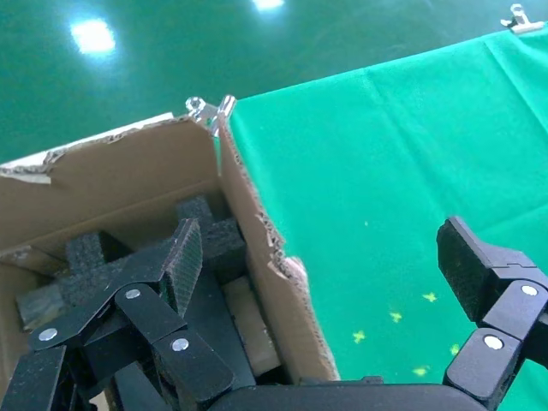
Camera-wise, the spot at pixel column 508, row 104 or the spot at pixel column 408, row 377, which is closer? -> The spot at pixel column 408, row 377.
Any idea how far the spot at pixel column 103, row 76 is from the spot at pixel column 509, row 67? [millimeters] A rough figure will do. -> About 705 millimetres.
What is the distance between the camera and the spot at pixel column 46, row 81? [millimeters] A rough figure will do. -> About 574 millimetres.
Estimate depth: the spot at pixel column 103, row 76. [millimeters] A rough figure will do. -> About 581 millimetres.
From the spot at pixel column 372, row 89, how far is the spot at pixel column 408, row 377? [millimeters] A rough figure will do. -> About 447 millimetres.
